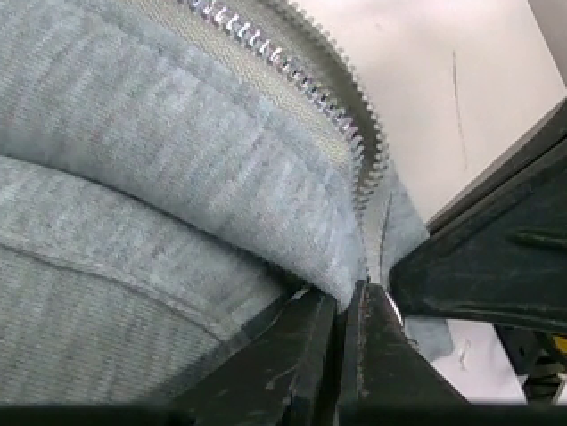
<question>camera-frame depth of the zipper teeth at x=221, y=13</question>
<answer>13.6 cm.</answer>
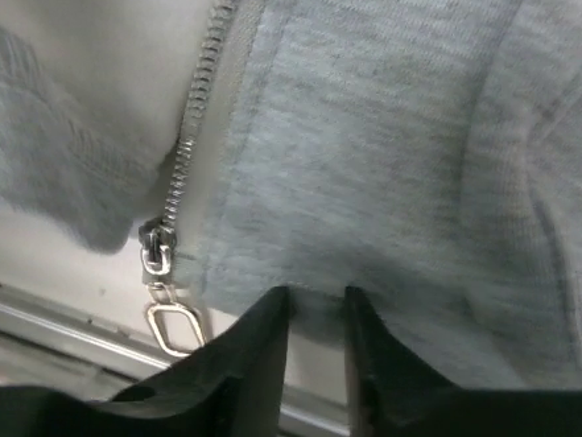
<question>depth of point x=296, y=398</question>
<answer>16.1 cm.</answer>
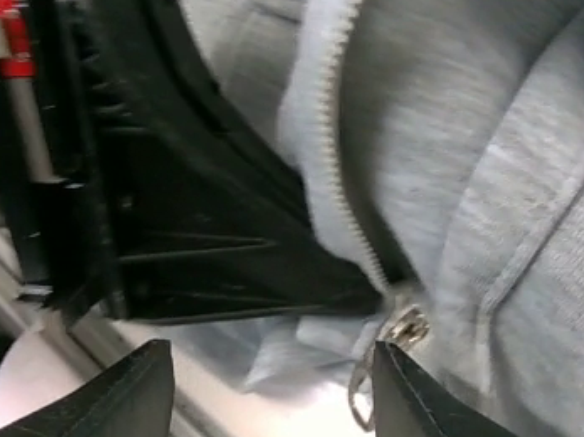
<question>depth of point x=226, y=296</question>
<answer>20.9 cm.</answer>
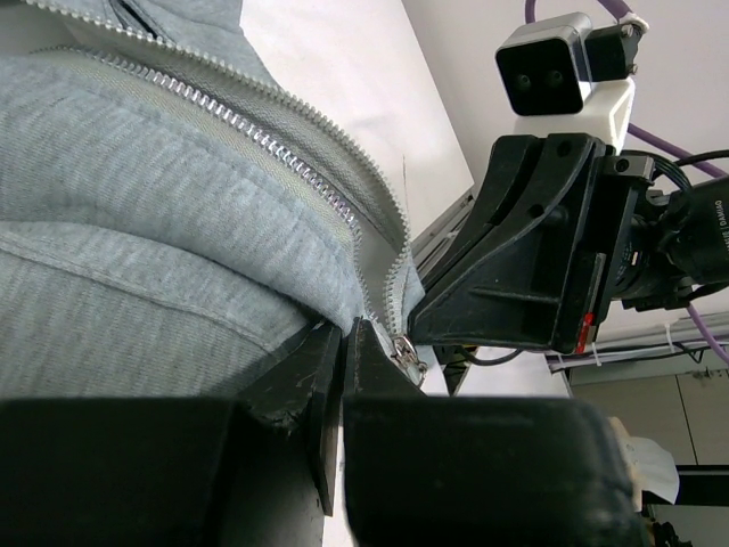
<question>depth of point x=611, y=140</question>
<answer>21.5 cm.</answer>
